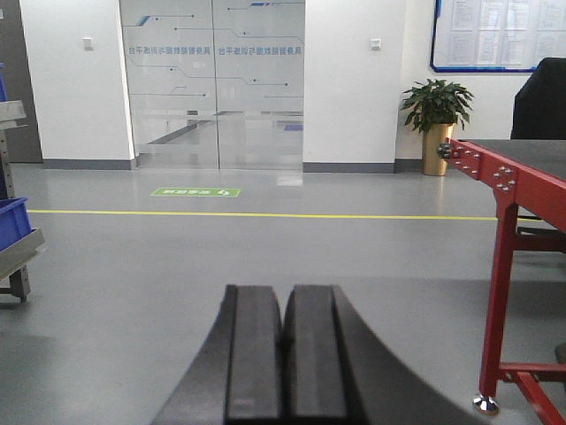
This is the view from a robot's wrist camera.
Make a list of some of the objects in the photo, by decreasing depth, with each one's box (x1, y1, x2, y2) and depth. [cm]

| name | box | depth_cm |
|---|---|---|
| green potted plant | [401, 79, 473, 175] | 407.8 |
| black office chair | [511, 58, 566, 238] | 243.3 |
| blue plastic bin | [0, 197, 32, 251] | 169.0 |
| metal rack | [0, 101, 45, 302] | 165.1 |

